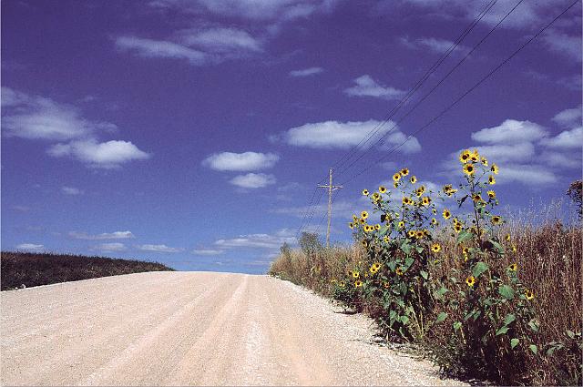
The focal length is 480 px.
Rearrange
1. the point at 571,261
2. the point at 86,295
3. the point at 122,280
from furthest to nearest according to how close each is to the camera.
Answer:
1. the point at 122,280
2. the point at 86,295
3. the point at 571,261

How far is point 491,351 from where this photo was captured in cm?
552

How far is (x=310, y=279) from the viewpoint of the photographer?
1850cm

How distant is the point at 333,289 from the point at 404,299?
567cm

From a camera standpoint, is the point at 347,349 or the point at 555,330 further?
the point at 347,349

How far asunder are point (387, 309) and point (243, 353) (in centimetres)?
267

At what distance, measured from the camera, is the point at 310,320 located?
9594 mm

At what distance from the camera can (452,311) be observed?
600 centimetres

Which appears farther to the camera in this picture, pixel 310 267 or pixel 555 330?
pixel 310 267

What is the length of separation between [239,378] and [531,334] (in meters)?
3.27

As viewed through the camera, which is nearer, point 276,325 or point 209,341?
point 209,341

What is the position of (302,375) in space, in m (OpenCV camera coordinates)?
(0.12, 2.00, 5.25)

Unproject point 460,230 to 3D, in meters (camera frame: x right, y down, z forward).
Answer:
(2.24, 0.49, 6.33)

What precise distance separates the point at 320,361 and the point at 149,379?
2092 millimetres

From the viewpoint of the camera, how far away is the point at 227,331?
7605 millimetres

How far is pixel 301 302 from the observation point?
42.4 feet

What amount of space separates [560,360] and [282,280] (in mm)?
19653

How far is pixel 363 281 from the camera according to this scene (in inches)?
428

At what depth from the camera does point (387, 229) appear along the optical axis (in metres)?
7.62

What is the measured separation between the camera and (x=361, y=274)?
11.4m

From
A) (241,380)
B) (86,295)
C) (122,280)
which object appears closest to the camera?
(241,380)

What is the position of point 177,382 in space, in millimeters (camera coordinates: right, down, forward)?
(-1164, 1929, 4871)

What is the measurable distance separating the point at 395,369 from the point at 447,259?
2.07 metres
